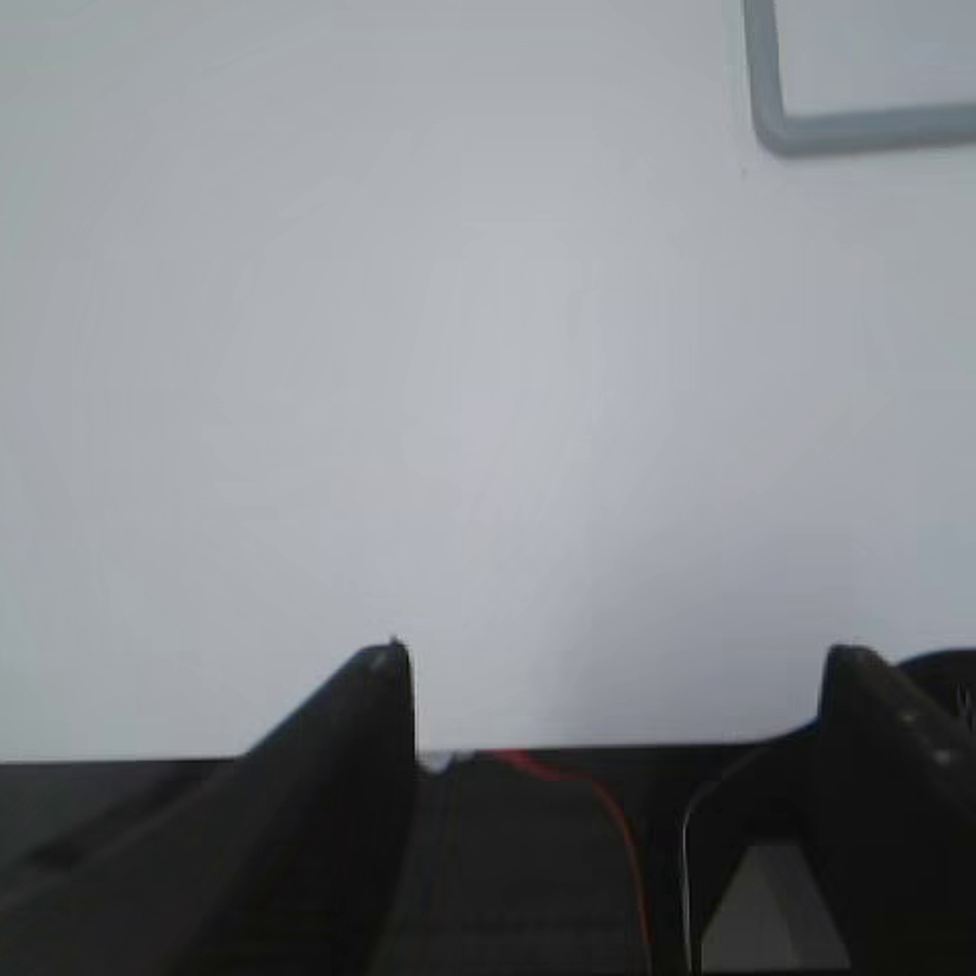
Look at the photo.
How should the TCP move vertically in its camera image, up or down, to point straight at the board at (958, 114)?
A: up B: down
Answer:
A: up
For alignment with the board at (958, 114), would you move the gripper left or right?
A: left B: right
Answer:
B: right
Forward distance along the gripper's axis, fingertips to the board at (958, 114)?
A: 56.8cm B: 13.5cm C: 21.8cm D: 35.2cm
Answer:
C: 21.8cm
